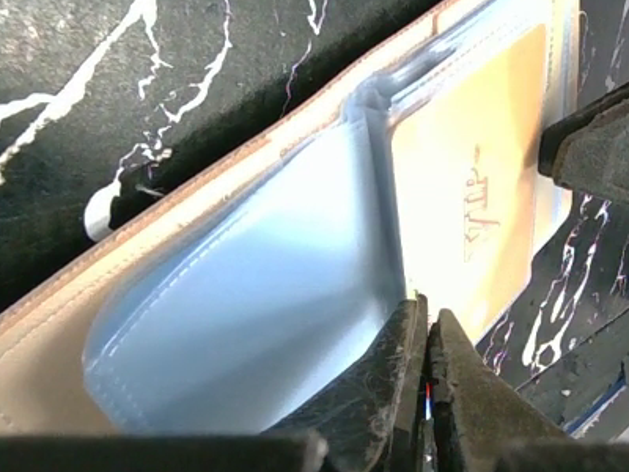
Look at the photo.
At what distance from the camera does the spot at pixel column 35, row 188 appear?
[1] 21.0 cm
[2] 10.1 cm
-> 2
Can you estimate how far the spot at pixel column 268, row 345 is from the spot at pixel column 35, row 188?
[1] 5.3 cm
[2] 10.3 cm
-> 1
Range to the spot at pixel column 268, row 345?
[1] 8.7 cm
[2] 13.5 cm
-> 2
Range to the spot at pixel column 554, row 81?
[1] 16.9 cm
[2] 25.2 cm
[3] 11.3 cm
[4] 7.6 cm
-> 1
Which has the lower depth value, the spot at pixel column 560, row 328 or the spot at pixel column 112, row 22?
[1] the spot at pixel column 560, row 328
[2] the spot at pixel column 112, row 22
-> 2
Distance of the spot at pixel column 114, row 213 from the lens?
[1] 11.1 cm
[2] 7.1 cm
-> 1
